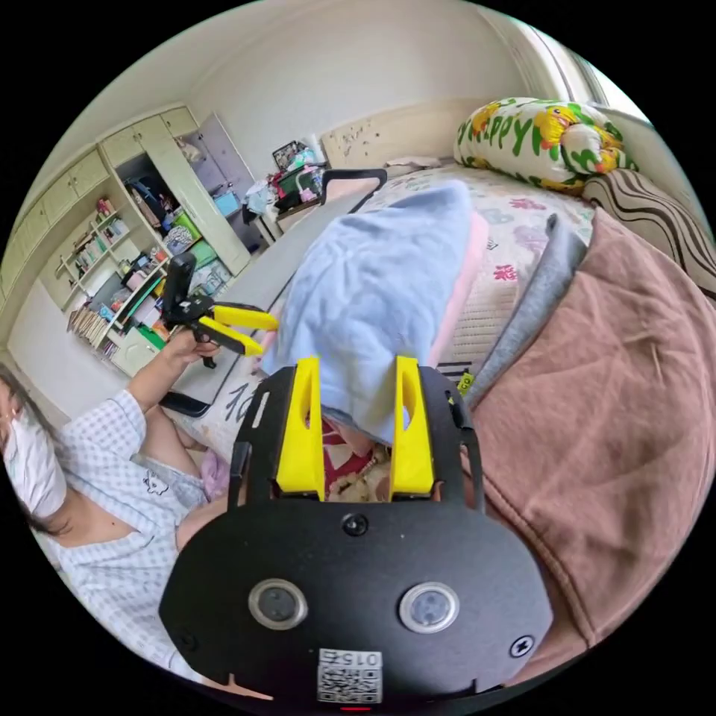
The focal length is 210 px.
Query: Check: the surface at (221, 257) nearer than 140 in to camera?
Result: Yes.
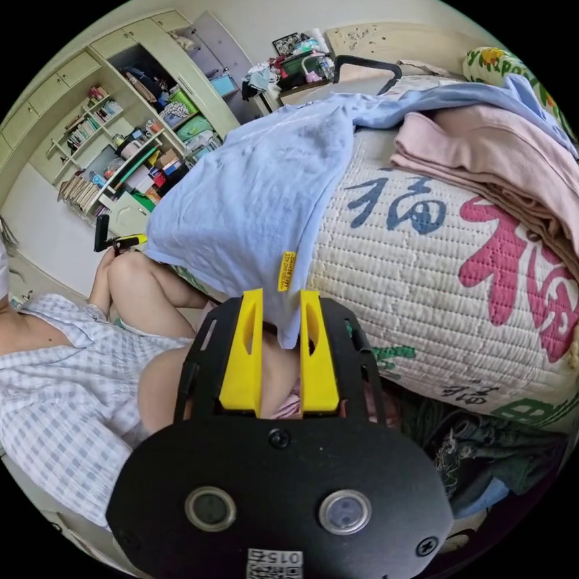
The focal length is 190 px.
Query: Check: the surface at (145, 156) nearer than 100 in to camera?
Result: Yes.
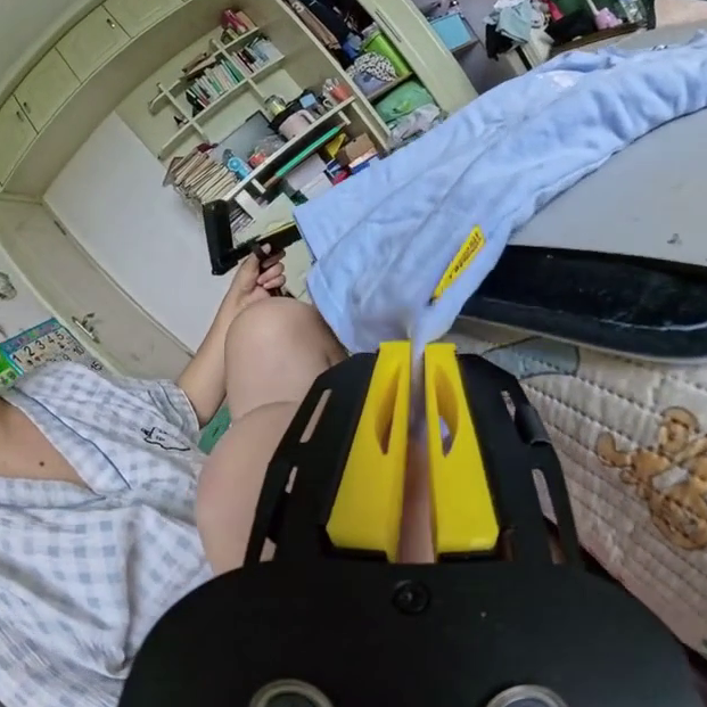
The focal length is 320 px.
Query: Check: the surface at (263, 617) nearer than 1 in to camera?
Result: No.
